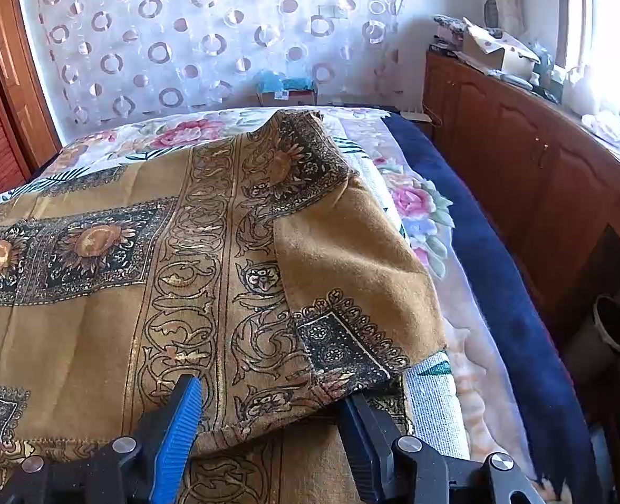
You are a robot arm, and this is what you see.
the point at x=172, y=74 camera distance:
163.5 cm
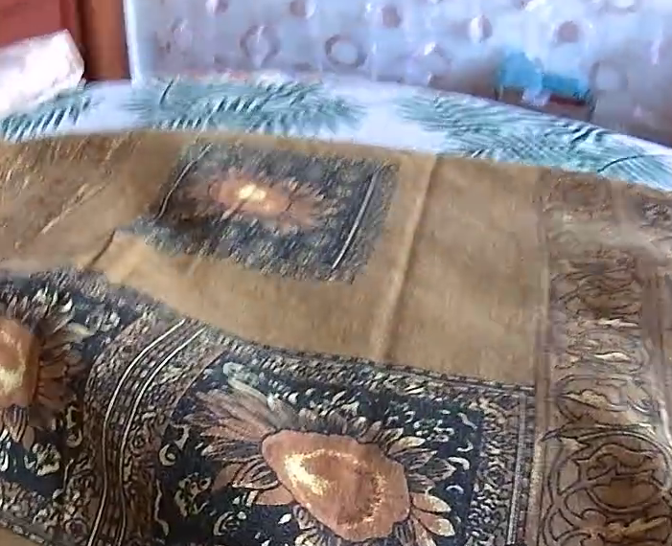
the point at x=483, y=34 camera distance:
188.2 cm
